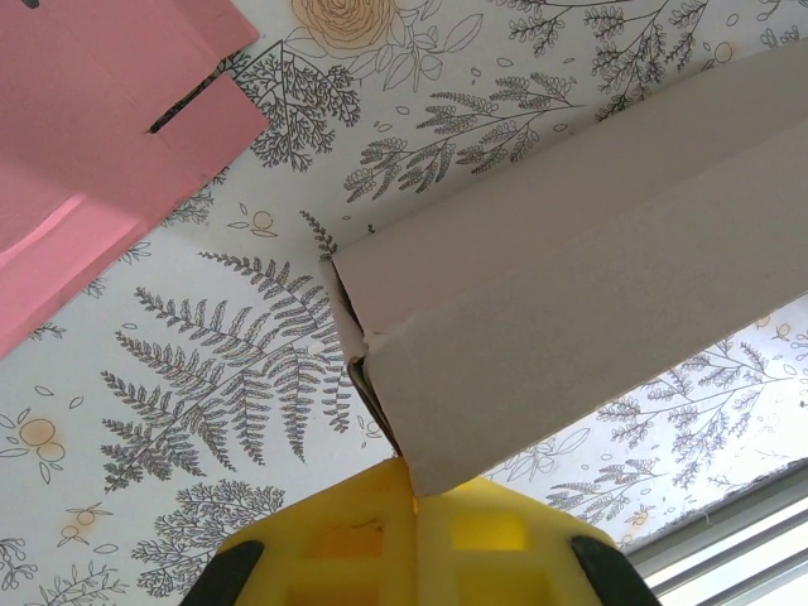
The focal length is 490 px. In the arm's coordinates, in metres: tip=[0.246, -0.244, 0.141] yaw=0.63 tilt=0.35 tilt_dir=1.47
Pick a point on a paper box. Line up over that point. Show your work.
Paper box: pixel (94, 169)
Where the gripper would land: (346, 328)
Offset right in the image: about -0.086 m
Offset up in the image: about 0.067 m
Image right, in the arm's axes = (cos(yaw), sin(yaw)) = (cos(0.63), sin(0.63)) = (0.808, 0.589)
Image up, in the arm's axes = (-sin(yaw), cos(yaw)) = (-0.589, 0.808)
Move = offset right * image right + offset up * image up = -0.086 * (0.808, 0.589) + 0.067 * (-0.589, 0.808) = (-0.109, 0.003) m
Goal = tip + move = (0.246, -0.244) + (-0.109, 0.003) = (0.137, -0.241) m
Distance to move = sqrt((-0.109)^2 + 0.003^2) = 0.109 m
Lined up before moving (within 0.02 m)? 0.109 >= 0.02, so no
